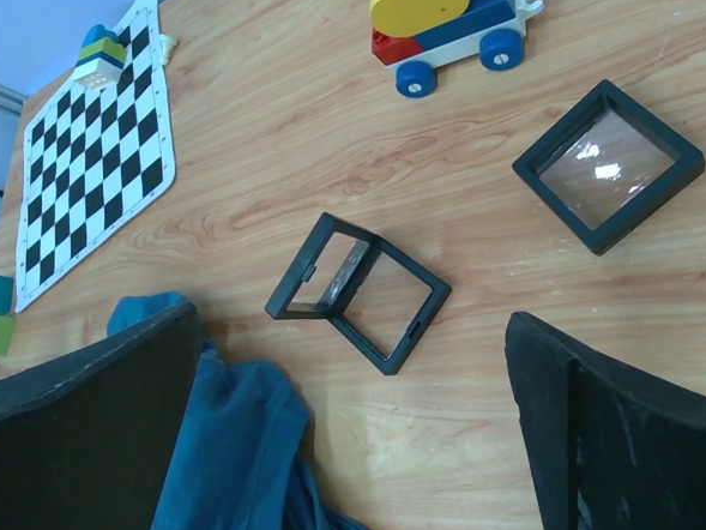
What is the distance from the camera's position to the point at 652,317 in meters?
0.25

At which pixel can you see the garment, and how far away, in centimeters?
[228, 449], 32.2 centimeters

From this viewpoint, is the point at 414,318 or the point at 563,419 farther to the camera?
the point at 414,318

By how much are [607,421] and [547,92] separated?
28.1cm

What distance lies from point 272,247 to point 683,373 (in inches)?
11.89

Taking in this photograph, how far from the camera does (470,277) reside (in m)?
0.32

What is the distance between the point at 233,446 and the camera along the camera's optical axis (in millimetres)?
326

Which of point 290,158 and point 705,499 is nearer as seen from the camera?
point 705,499

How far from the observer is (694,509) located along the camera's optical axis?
60mm

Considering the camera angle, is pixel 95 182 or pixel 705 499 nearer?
pixel 705 499

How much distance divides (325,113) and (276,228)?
0.10 m

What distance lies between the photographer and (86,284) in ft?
1.97

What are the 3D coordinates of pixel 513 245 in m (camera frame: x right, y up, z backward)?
(0.097, 0.012, -0.305)

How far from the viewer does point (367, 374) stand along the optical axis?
1.135ft

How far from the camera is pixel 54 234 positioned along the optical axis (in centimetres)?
68.0

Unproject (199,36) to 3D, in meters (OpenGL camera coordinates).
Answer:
(-0.175, 0.261, -0.585)

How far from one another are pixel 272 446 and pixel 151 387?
23.6cm

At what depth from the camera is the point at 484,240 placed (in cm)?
31.7
